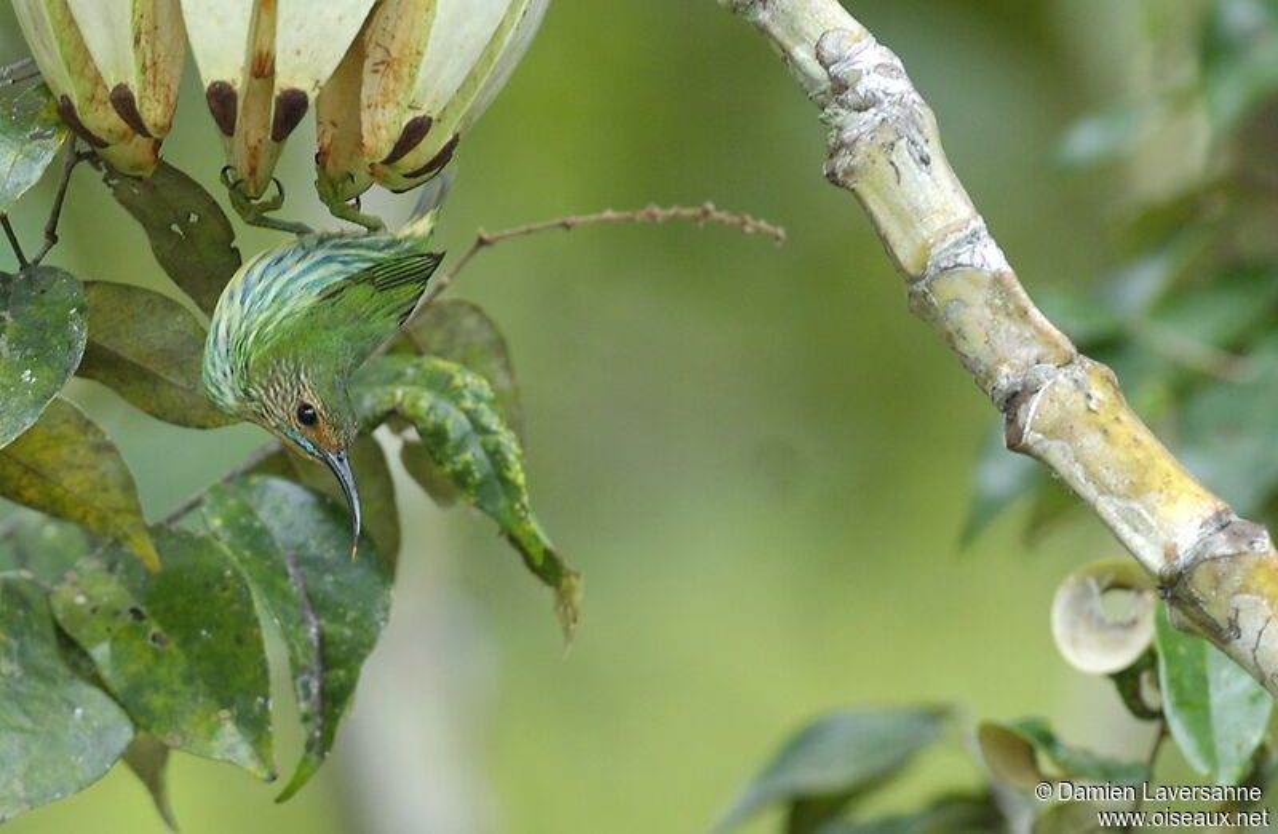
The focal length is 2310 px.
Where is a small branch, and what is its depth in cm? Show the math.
Location: (607, 216)
Opposite edges: (432, 283), (783, 229)
Size in the image = sqrt((783 - 432)^2 + (283 - 229)^2) = 355 px
True size ≈ 7.6 cm
Depth = focal length * true size / size in the image = 2310 * 7.6 / 355 = 49.5 cm
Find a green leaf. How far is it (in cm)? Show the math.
Location: (305, 595)
Opposite edges: (270, 480), (331, 748)
Size in the image = sqrt((331 - 270)^2 + (748 - 480)^2) = 275 px
True size ≈ 5.7 cm
Depth = focal length * true size / size in the image = 2310 * 5.7 / 275 = 47.9 cm
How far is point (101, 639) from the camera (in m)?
0.471
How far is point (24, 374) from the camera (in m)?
0.426
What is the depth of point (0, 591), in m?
0.467
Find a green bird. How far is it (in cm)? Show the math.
Location: (312, 334)
Opposite edges: (261, 424), (433, 210)
Size in the image = sqrt((433 - 261)^2 + (424 - 210)^2) = 275 px
True size ≈ 5.4 cm
Depth = focal length * true size / size in the image = 2310 * 5.4 / 275 = 45.4 cm
